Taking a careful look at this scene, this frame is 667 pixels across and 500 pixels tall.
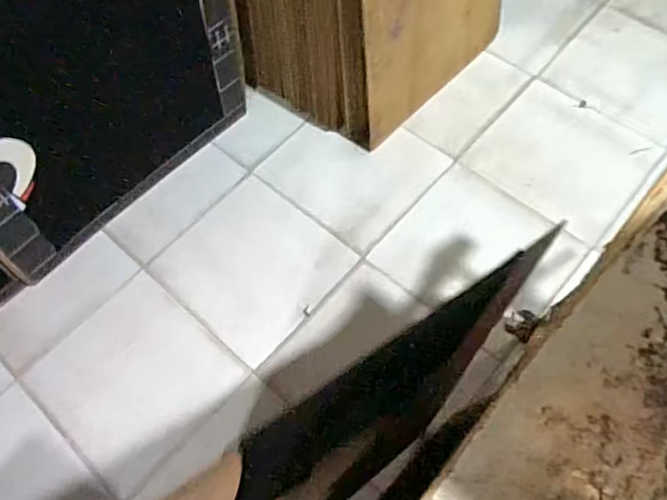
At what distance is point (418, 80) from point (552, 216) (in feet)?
1.662

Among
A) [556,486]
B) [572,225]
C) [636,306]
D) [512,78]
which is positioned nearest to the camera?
[556,486]

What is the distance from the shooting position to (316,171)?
157.9 cm

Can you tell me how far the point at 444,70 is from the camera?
1.715 meters

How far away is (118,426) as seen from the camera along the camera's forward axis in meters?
1.237

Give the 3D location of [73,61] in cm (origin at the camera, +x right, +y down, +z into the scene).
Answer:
(-62.5, -45.4, 128.5)

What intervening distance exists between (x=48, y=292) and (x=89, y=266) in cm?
13.1

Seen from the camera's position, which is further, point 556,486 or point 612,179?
point 612,179

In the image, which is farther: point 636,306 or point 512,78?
point 512,78

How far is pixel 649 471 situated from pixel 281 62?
1319 millimetres

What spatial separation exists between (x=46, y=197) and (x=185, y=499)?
1048 mm

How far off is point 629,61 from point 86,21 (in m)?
1.542

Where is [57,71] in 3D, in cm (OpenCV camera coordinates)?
(-64.8, -42.1, 125.2)

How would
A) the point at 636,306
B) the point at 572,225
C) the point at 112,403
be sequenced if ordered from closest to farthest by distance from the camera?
the point at 636,306, the point at 112,403, the point at 572,225

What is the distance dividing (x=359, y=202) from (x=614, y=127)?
0.750 metres

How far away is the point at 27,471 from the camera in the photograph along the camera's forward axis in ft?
4.023

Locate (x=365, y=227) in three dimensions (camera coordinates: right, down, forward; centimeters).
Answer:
(7.5, -5.9, 152.2)

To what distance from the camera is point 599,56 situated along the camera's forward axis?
6.040 feet

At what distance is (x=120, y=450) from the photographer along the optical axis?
48.28 inches

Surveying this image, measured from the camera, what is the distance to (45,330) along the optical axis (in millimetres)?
1443

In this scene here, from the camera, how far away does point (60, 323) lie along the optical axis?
1.472 m

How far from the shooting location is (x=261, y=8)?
4.810 ft

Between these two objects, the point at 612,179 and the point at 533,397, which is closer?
the point at 533,397
